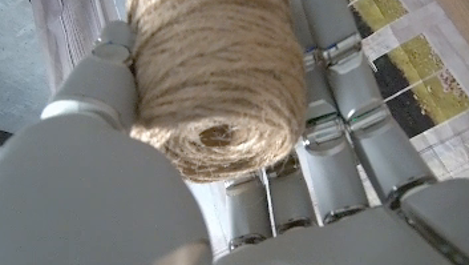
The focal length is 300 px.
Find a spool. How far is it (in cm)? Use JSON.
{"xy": [206, 37], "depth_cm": 8.6}
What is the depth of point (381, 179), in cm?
9.3
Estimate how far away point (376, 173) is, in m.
0.10
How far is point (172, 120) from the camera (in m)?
0.09
